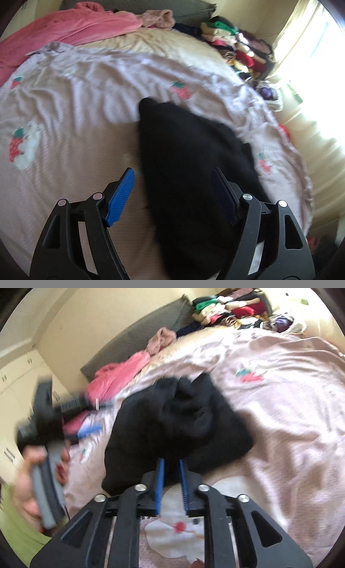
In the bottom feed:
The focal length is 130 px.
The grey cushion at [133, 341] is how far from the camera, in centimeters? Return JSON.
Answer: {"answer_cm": 165.0}
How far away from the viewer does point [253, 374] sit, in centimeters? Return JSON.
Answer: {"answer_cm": 22.4}
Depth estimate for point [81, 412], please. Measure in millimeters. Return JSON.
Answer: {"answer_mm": 159}
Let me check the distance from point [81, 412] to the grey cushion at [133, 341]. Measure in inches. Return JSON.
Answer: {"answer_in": 80.2}
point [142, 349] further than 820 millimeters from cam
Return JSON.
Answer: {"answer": true}
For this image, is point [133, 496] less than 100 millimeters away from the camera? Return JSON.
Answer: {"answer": true}
